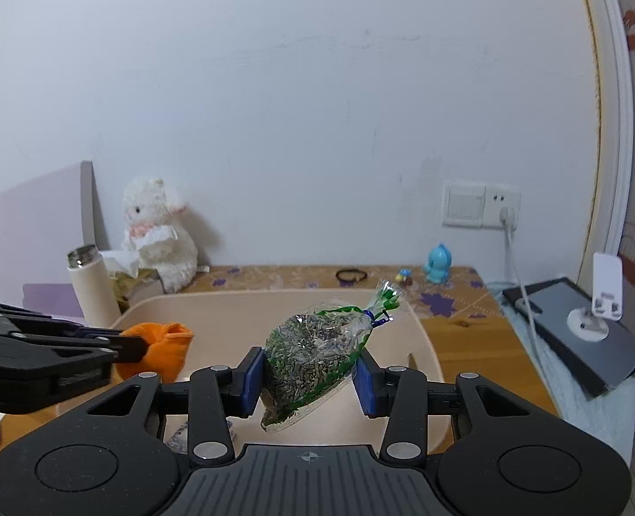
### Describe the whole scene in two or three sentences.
A black gripper with blue fingertips holds a clear bag with green trim and dried, greyish contents above a pale tray on a wooden table. A white plush toy, a pale flask and an orange cloth-like item are on the left, while a small blue figure and some flat dark items are on the right. Behind them is a plain white wall with a switch and a socket.

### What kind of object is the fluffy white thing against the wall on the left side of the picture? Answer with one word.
Toy

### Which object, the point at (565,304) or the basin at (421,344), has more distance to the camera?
The point at (565,304)

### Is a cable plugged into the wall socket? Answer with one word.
Yes

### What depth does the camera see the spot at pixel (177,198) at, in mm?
Around 562 mm

